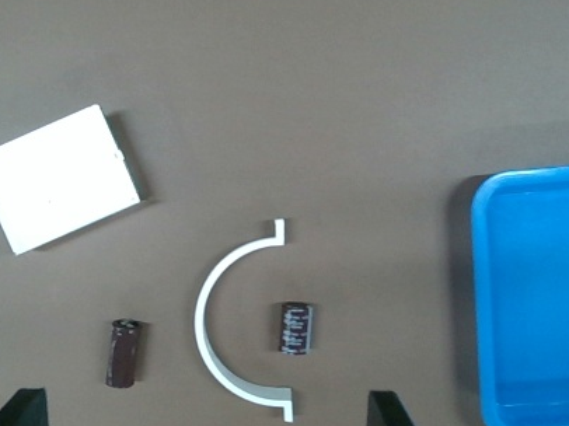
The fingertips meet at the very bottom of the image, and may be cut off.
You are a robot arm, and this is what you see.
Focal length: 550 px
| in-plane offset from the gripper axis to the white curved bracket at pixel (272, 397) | Right by 1.6in / down by 5.9in. |
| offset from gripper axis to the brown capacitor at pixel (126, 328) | Left by 4.0in / down by 3.2in. |
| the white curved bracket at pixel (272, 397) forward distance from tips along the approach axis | 14.1in. |
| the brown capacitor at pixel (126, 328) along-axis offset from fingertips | 14.1in. |
